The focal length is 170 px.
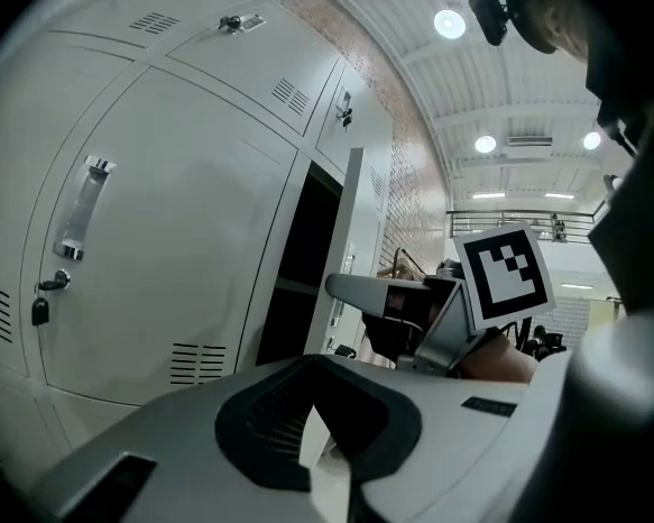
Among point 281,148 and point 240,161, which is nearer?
point 240,161

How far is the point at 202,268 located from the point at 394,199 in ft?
5.59

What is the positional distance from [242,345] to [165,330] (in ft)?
0.33

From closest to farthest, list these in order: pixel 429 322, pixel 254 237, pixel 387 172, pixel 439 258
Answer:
1. pixel 429 322
2. pixel 254 237
3. pixel 387 172
4. pixel 439 258

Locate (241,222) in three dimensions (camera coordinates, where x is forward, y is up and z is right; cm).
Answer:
(19.6, 5.0, -10.7)

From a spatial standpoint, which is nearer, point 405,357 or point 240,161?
point 405,357

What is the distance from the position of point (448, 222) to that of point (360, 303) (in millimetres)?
5687

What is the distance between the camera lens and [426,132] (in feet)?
10.14

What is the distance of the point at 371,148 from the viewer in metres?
0.42

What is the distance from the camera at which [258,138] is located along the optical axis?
0.659ft

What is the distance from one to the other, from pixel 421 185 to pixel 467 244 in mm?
2838

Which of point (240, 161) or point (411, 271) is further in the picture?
point (411, 271)

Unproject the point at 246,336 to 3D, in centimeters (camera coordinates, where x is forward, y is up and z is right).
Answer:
(20.4, -10.3, -11.0)

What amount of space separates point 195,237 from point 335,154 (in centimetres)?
30.1

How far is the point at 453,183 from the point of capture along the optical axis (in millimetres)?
5066

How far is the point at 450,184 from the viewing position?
196.76 inches

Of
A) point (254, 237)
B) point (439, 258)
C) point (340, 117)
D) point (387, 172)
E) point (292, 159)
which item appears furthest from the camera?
point (439, 258)

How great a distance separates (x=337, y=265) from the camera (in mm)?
164

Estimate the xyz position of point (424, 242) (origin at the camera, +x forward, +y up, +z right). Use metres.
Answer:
(2.460, 0.295, 1.524)

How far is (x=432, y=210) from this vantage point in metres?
2.88

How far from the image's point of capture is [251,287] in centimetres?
21.0

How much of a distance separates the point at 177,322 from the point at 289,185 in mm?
240

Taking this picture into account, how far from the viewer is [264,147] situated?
0.686 ft
